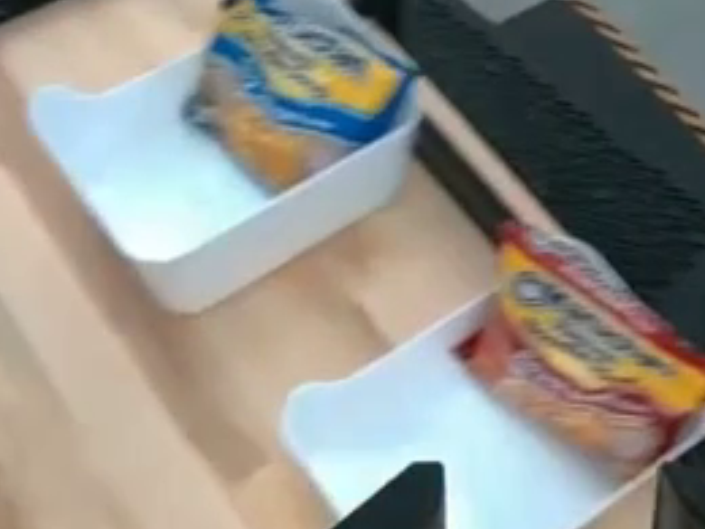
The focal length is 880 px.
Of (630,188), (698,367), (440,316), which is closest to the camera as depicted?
(698,367)

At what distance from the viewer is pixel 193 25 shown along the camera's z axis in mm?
670

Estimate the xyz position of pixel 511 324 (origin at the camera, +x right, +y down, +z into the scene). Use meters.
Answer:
(0.087, 0.032, 0.469)

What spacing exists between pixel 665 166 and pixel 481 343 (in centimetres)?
54.0

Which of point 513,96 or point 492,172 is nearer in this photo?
point 492,172

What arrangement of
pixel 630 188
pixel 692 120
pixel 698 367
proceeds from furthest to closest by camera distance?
pixel 692 120 > pixel 630 188 > pixel 698 367

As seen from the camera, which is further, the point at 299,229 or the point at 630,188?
the point at 630,188

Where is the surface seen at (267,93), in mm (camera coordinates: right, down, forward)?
(-50, -103, 561)

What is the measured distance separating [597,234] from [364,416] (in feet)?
1.589

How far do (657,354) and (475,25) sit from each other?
69.4cm

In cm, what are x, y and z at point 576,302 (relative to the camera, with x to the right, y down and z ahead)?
(11.4, 1.9, 43.6)

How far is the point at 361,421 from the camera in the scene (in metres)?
0.497

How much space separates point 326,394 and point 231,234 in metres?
0.106

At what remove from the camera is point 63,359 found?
0.542m

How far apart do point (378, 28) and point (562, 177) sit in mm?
340

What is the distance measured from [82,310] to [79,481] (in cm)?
10.8

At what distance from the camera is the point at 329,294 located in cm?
56.3

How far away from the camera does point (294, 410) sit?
442 millimetres

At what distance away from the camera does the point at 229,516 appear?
1.614ft

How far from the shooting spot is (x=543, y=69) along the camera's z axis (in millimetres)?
1013

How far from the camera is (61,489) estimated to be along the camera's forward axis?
19.75 inches

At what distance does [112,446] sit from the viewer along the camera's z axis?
1.687 feet

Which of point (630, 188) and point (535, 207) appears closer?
point (535, 207)
